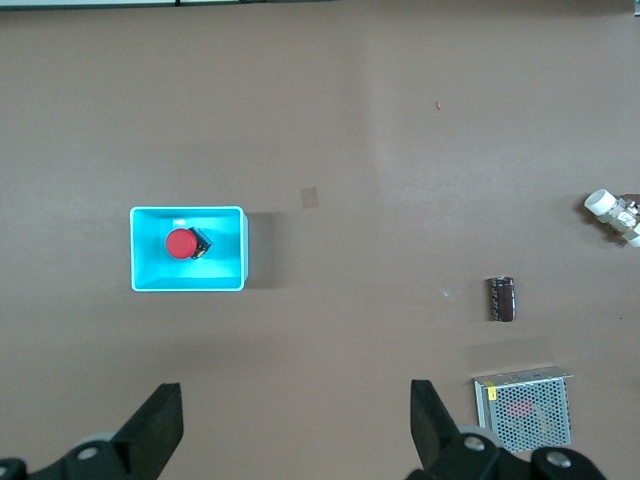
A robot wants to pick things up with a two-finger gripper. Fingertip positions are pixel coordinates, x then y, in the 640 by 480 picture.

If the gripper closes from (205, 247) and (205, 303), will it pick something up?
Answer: No

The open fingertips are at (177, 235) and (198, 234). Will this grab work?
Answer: No

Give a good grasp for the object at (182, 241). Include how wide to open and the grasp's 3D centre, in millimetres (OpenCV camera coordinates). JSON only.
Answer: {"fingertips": [[186, 221], [190, 265]], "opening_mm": 59, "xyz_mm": [-177, -1, 509]}

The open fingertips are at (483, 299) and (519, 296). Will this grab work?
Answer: Yes

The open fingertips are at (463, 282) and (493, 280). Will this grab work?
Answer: No

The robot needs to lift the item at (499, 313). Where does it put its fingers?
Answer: [[486, 298], [516, 297]]

